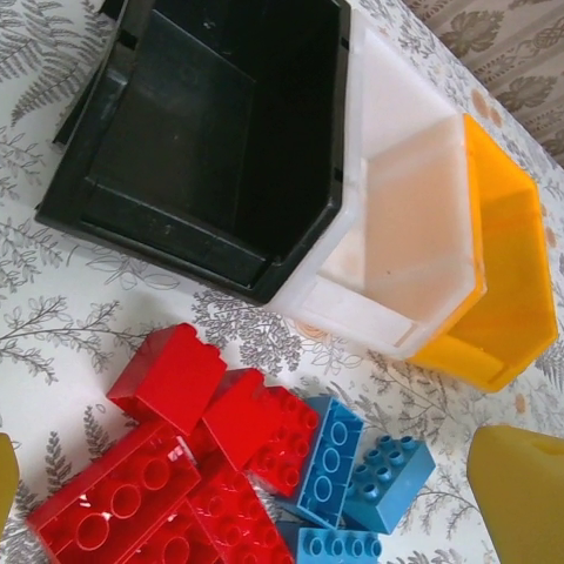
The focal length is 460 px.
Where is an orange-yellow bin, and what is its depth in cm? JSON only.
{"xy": [509, 328], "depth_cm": 36.2}
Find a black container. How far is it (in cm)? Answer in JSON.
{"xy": [201, 167], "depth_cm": 27.2}
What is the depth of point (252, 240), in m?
0.255
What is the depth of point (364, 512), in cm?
26.0
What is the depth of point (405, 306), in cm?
30.1
